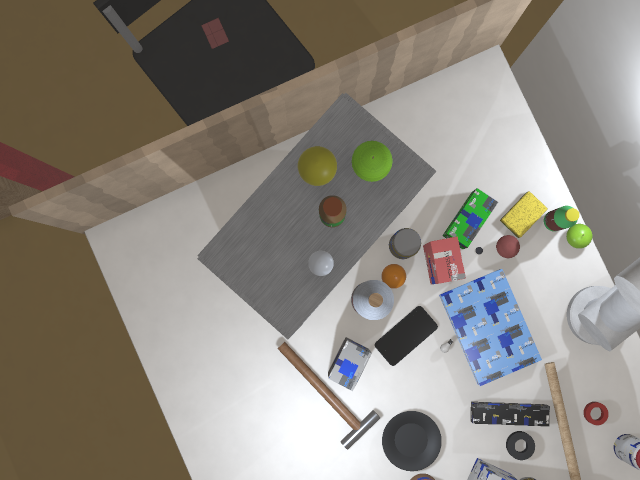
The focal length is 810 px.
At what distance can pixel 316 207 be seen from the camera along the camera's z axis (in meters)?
1.39

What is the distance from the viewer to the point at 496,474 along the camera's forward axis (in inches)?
71.35

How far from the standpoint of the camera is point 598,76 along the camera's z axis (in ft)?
6.46

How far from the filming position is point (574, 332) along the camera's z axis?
1.96 m

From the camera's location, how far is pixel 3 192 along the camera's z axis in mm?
2647

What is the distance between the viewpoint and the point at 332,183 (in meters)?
1.39

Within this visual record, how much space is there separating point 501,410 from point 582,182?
809 mm

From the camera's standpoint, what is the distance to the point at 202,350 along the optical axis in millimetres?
1988

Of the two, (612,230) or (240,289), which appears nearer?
(240,289)

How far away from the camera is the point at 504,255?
1954 millimetres

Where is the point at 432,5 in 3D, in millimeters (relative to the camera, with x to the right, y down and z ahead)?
(417, -868, 2993)

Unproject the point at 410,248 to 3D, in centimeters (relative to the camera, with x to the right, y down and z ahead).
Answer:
(21.0, 2.0, 187.7)

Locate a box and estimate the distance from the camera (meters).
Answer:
(470, 218), 1.926 meters

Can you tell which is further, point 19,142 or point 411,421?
point 19,142

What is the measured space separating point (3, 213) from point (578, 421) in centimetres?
205.7

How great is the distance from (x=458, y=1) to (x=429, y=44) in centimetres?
138.2

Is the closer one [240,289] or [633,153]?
[240,289]

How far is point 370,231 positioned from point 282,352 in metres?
0.67
